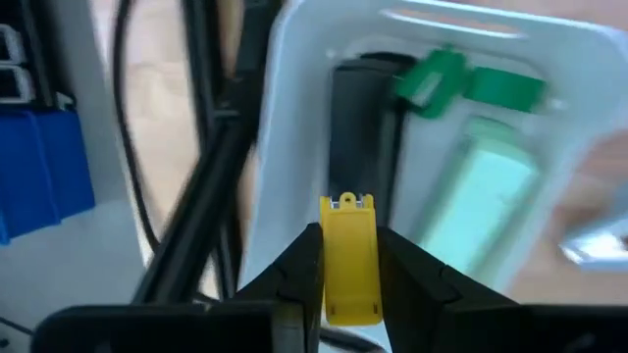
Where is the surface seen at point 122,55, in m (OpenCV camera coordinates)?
(-0.186, -0.119, 0.301)

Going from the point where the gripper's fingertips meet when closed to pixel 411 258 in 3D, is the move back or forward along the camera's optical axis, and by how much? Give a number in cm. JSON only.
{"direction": "back", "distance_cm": 3.1}

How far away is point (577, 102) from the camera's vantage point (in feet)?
0.49

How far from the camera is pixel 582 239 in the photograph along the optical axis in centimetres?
18.6

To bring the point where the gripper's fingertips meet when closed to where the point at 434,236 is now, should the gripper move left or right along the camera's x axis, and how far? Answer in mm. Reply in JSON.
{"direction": "right", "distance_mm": 56}

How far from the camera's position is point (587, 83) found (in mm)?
139

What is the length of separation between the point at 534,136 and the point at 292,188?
0.466 feet

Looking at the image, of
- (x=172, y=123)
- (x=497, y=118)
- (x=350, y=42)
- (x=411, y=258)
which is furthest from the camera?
(x=172, y=123)

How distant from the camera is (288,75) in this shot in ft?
0.56

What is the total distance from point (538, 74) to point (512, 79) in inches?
0.48

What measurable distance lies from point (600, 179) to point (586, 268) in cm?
5.4

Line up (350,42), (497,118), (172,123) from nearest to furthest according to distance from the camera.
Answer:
1. (497,118)
2. (350,42)
3. (172,123)

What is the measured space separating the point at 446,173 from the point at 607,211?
95 mm

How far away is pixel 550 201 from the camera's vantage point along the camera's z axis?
0.20 meters

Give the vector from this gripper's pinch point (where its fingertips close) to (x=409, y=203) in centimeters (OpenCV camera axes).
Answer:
(5.4, -0.3, 11.0)

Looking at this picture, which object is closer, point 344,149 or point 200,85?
point 344,149

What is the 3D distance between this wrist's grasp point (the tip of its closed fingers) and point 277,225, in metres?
0.09

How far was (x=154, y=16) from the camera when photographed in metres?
0.26

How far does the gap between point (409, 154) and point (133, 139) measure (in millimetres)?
273

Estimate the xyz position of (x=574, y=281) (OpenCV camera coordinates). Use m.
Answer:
(0.168, 0.067, 0.205)

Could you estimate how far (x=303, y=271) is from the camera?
0.234 ft

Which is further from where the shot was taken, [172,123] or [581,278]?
[172,123]

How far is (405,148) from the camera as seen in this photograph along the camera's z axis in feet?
0.69

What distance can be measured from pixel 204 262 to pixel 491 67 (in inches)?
7.60

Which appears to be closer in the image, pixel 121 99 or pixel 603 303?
pixel 603 303

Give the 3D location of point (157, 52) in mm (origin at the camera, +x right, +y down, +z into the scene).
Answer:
(-137, -110, 272)

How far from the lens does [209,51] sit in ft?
0.79
